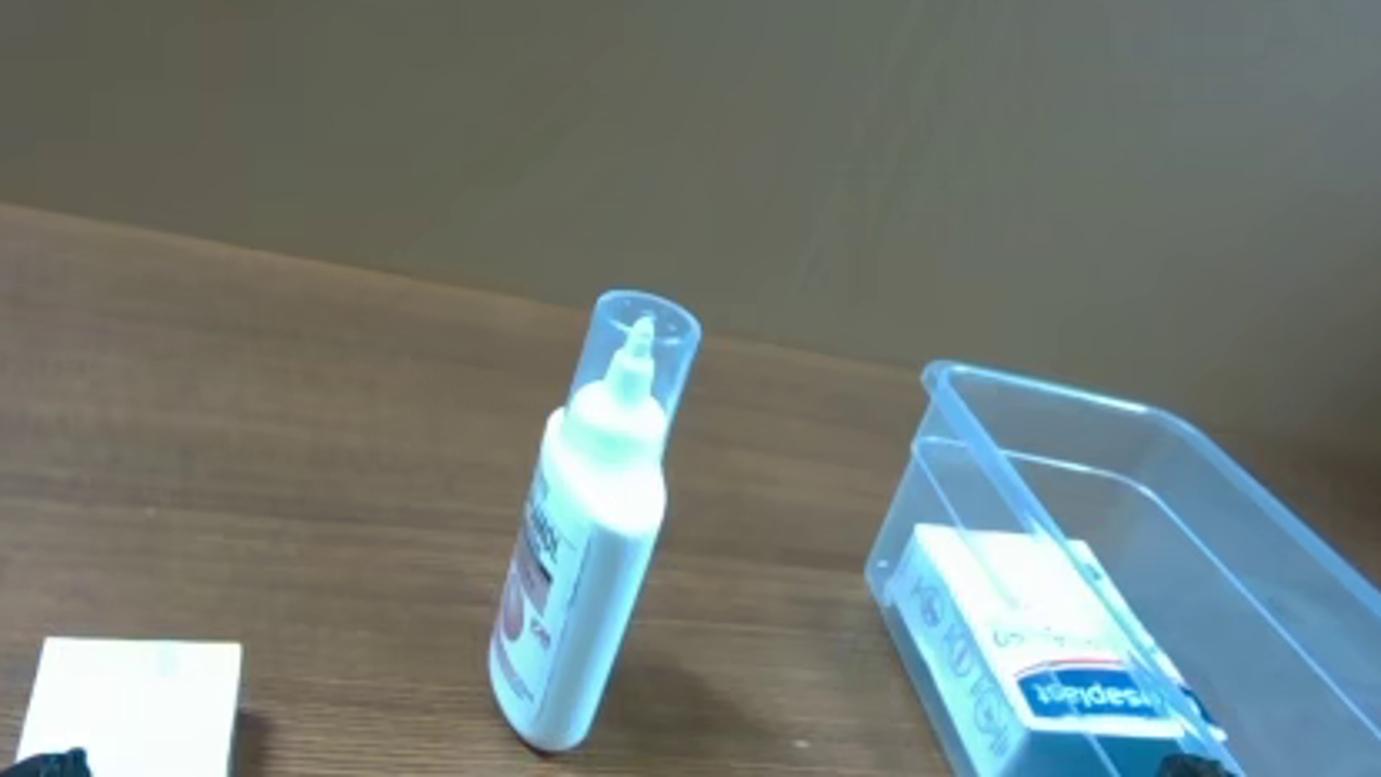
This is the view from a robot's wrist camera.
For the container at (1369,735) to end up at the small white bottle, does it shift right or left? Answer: left
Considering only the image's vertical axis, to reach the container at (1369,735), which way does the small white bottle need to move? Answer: down
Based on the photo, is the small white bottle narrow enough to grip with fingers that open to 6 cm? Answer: Yep.
